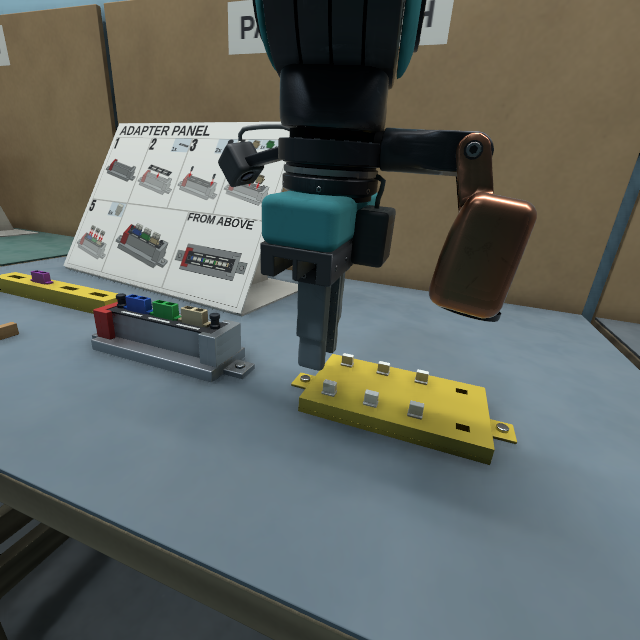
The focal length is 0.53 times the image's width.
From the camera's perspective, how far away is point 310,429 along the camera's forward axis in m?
0.275

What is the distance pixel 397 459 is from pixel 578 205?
0.553 m

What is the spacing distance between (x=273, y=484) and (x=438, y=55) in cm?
66.5

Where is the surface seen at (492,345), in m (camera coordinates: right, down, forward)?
(0.224, 0.033, 0.456)

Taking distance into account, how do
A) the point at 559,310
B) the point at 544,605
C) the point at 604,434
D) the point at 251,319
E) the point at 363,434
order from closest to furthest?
the point at 544,605
the point at 363,434
the point at 604,434
the point at 251,319
the point at 559,310

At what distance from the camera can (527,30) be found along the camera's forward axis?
1.695ft

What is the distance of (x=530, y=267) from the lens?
61.2 centimetres

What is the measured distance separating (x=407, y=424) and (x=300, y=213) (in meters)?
0.175

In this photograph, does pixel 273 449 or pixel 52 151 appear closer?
pixel 273 449

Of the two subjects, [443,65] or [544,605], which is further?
[443,65]

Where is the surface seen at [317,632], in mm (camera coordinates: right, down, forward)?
(-1, 143, 161)

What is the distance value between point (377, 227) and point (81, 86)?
95.6cm

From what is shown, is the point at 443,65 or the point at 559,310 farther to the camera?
the point at 559,310

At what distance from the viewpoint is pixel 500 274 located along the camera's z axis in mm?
181

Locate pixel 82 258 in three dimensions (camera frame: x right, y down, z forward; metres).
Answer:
(-0.435, -0.113, 0.642)

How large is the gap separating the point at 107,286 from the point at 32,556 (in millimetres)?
625

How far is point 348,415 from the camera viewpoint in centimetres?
28.0

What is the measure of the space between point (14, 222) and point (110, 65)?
0.569 meters

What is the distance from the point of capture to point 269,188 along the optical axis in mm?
516

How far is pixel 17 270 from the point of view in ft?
2.059

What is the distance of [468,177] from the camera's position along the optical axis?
0.193 m

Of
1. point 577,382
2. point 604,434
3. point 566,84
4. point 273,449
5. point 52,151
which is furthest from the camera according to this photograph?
point 52,151

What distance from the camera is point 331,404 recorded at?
285 millimetres
